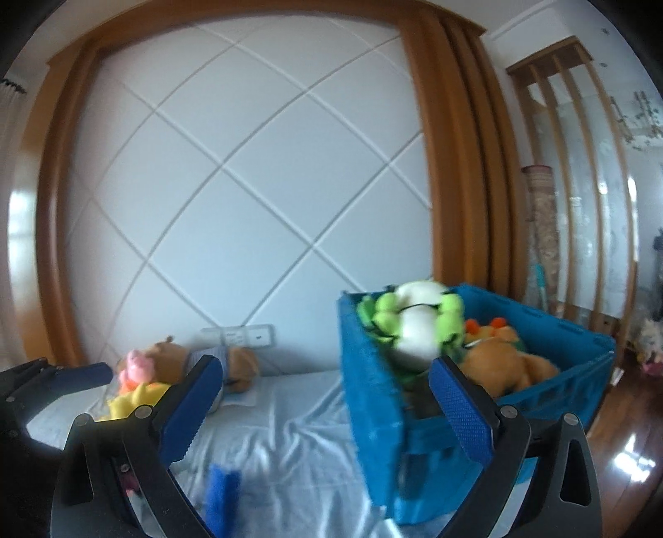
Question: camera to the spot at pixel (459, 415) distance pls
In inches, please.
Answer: roughly 3.1 in

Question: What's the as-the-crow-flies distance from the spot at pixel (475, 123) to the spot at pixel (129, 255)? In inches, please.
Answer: roughly 55.6 in

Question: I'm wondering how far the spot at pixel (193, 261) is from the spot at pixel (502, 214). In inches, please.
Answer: roughly 45.0 in

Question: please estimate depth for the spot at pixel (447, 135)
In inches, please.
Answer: roughly 29.6 in

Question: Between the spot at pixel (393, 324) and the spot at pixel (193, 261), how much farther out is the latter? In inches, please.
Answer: roughly 16.2 in

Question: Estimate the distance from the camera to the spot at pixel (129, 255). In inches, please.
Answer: roughly 28.1 in

